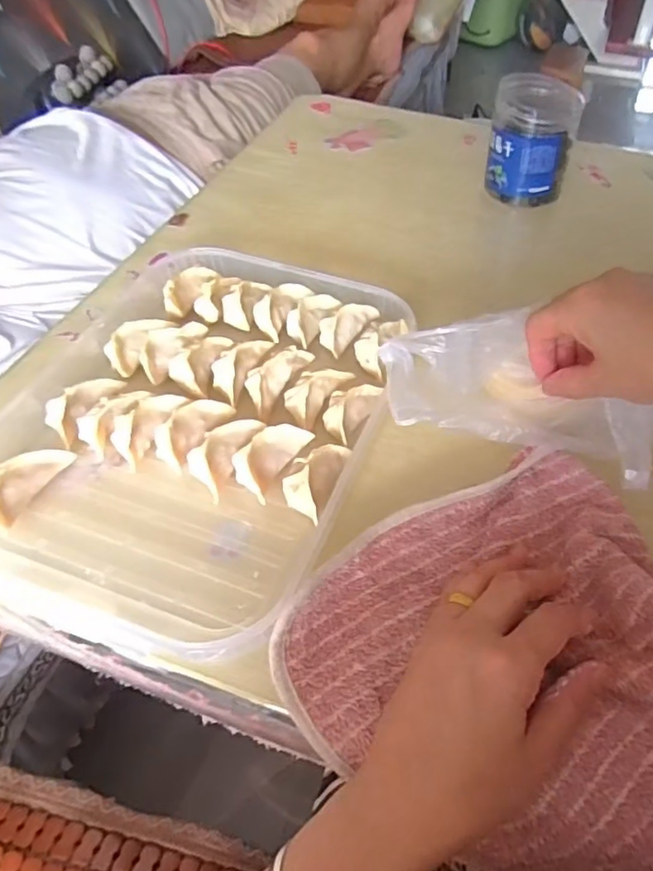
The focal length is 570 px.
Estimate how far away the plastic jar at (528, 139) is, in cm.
59.1
